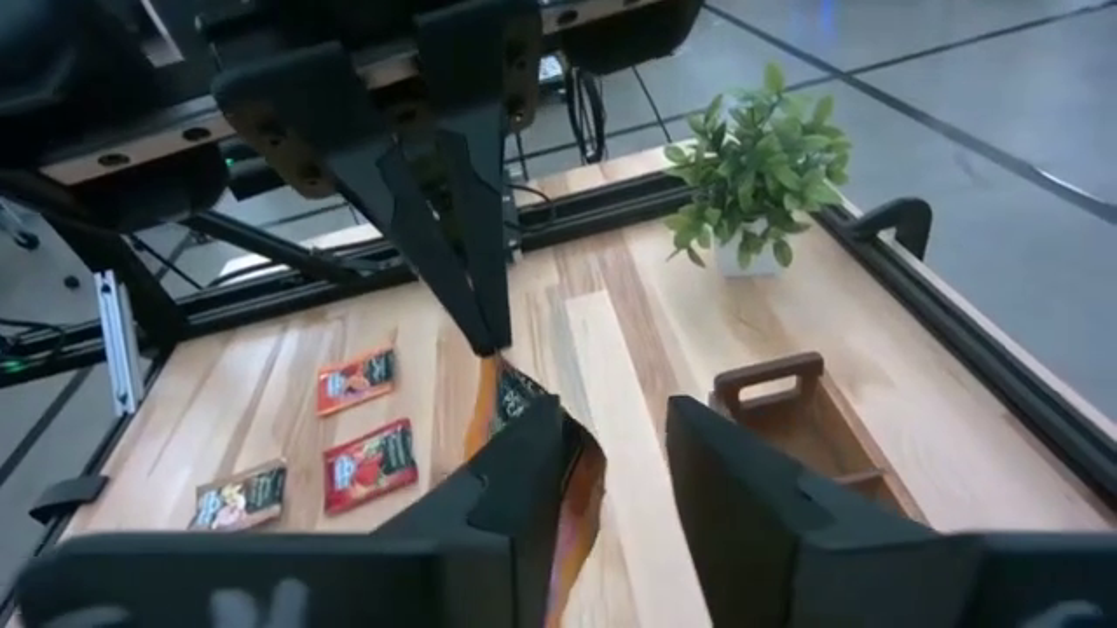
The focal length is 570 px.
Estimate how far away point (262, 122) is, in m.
0.125
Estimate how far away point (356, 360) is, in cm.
56.0
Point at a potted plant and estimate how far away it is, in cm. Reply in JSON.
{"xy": [760, 166], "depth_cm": 44.1}
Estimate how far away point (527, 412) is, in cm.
9.7
